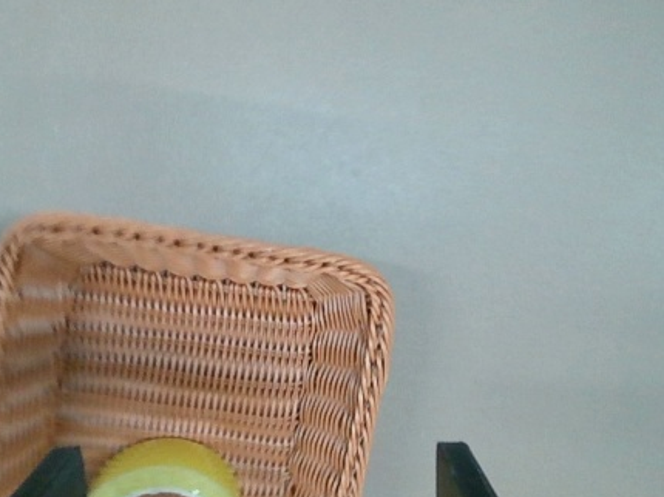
Measured at the fingertips, my distance to the basket at <130, 331> is 26.5 centimeters.
